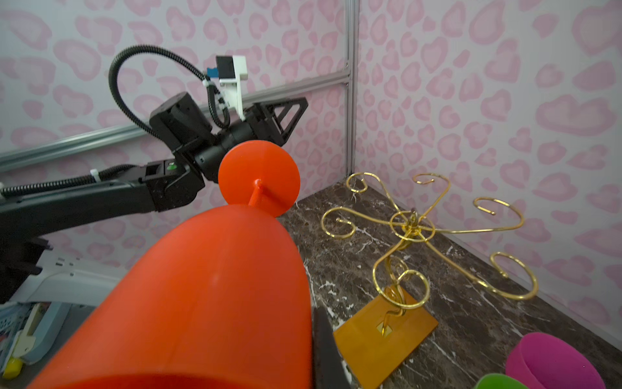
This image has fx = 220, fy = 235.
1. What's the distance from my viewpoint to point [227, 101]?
about 36.4 cm
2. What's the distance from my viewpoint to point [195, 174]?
about 35.0 cm
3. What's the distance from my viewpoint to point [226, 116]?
about 36.5 cm
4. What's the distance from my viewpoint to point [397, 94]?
about 70.2 cm
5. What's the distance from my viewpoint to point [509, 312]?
about 50.0 cm
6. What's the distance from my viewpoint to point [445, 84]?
about 57.3 cm
